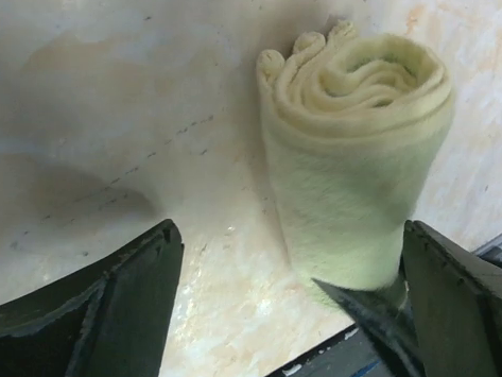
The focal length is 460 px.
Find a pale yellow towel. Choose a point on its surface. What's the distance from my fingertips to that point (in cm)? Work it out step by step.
Where the fingertips would meet: at (291, 231), depth: about 14.9 cm
Pale yellow towel: at (357, 95), depth: about 14.4 cm
Ahead = object depth - fingertip depth = 14.4 - 14.9 = -0.5 cm
Right of the fingertips: about 2.1 cm
Down from the fingertips: about -4.3 cm
Distance = sqrt(ahead^2 + right^2 + down^2) = sqrt((-0.5)^2 + 2.1^2 + (-4.3)^2) = 4.8 cm
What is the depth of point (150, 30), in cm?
12.2
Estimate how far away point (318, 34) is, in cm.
16.1
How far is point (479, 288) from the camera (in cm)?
9.1
